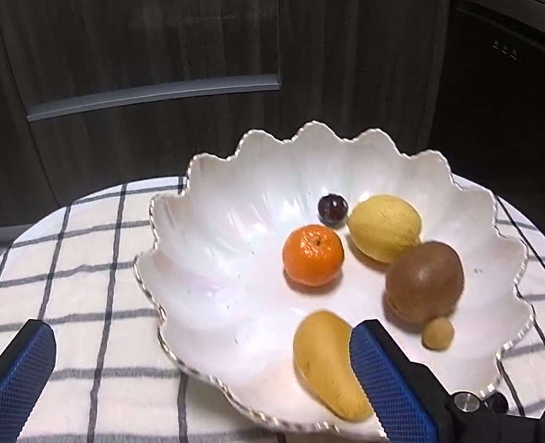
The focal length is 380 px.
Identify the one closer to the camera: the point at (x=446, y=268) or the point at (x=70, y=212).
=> point at (x=446, y=268)
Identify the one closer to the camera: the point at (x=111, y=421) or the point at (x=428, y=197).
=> point at (x=111, y=421)
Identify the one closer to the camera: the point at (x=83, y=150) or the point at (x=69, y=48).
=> point at (x=69, y=48)
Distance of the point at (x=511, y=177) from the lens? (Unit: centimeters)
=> 65.6
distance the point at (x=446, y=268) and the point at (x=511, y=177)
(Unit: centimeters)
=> 55.5
